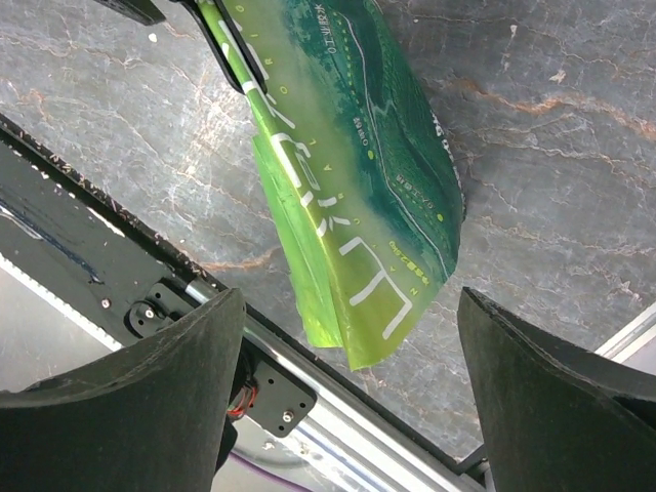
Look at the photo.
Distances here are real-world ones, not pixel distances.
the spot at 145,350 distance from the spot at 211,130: 12.7 in.
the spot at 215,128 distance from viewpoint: 15.3 in.
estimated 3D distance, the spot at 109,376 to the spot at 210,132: 13.3 in.
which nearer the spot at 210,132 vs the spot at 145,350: The spot at 145,350.
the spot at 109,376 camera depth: 3.2 in.
